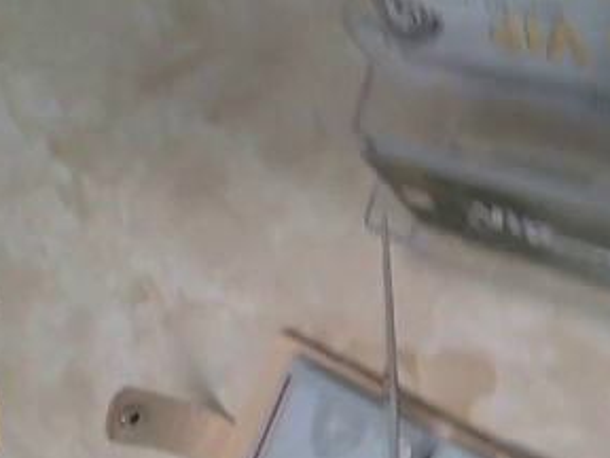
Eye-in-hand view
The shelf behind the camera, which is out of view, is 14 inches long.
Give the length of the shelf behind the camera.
The shelf is 14 inches long.
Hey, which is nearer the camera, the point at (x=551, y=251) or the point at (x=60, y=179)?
The point at (x=551, y=251).
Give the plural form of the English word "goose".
The plural of "goose" is "geese".
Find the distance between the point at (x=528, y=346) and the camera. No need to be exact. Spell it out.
Two hundred sixty-two millimetres.
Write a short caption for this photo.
Blurry close-up of packaging and a snap-strap item on a mottled surface
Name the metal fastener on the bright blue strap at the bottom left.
The strap is tan rather than bright blue, and its metal fastener looks like a snap button.
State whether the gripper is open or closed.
It isn't possible to tell, because no pair of gripper jaws is clearly visible.
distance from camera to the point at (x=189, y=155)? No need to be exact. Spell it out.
Three hundred sixty-five millimetres.
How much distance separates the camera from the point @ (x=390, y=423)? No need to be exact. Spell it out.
Two hundred seventy millimetres.
